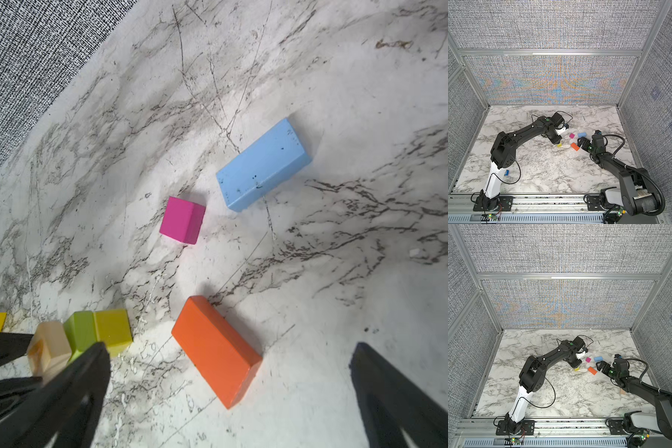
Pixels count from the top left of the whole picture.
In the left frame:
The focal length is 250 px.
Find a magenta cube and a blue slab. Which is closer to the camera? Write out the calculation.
Magenta cube: pixel (183, 219), depth: about 19.1 cm
Blue slab: pixel (263, 164), depth: about 15.9 cm
Depths: 15.9 < 19.1
Answer: blue slab
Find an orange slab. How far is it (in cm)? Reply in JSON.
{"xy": [216, 349], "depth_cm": 15.2}
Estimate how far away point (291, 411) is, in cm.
13.6
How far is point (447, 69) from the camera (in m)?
0.126
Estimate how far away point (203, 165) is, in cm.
21.2
